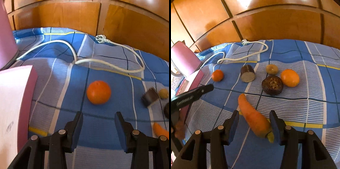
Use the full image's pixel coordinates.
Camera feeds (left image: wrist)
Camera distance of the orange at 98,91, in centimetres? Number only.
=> 13.8
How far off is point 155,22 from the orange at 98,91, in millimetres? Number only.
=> 325
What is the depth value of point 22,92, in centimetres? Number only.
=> 12.0
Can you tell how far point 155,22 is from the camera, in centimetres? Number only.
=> 20.6
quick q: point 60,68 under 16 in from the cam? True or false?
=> true
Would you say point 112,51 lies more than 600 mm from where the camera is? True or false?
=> false
